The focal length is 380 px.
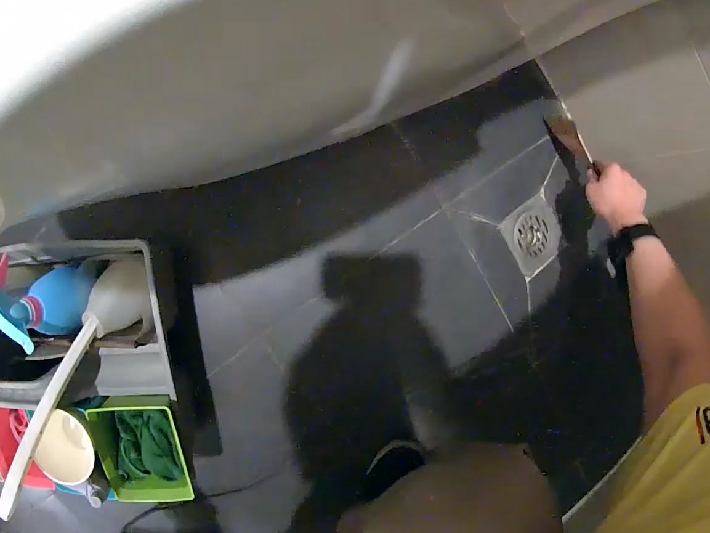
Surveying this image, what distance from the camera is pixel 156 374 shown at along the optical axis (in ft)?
1.070

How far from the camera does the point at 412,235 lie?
0.496 meters

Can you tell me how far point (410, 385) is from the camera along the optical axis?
1.668ft

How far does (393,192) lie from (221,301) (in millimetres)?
259

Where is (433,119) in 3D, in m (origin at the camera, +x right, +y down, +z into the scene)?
(0.105, -0.201, 0.481)

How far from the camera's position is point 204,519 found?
452 mm

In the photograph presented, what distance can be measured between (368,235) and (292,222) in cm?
9.8

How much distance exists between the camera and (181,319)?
43.9 centimetres

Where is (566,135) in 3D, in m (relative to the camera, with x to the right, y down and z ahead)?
(0.346, -0.220, 0.528)

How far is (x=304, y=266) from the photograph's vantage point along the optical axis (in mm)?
469

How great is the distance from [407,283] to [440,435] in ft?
0.775

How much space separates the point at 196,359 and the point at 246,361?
6.7 cm

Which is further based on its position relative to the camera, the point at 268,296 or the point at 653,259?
the point at 268,296

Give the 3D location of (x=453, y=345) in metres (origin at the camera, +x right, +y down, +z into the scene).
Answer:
(0.139, 0.113, 0.519)

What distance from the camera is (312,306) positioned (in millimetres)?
475

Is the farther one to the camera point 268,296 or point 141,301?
point 268,296

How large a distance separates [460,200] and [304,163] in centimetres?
21.7

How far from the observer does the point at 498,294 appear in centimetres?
52.8

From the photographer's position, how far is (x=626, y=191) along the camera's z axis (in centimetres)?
38.8

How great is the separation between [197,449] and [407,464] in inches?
12.04
